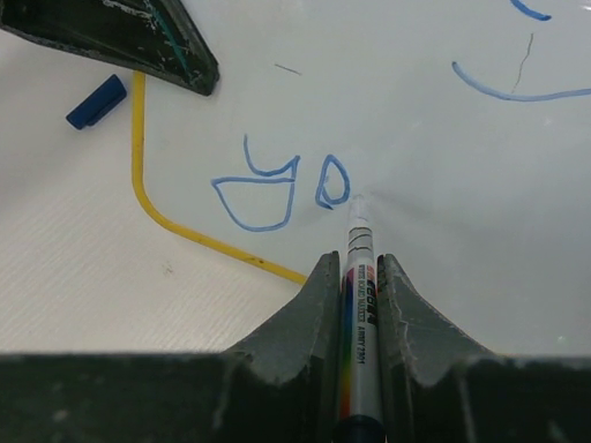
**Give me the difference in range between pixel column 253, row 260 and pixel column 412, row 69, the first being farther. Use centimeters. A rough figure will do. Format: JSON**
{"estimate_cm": 8}

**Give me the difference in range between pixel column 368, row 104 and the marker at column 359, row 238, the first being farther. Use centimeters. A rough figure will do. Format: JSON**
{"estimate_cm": 4}

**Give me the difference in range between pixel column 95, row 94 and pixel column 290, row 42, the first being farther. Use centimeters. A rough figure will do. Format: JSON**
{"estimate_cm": 13}

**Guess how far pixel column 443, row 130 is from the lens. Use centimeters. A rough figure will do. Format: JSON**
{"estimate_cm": 20}

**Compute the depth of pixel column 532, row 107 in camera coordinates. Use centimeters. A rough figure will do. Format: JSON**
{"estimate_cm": 18}

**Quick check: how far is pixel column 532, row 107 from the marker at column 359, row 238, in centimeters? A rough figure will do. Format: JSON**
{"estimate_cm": 9}

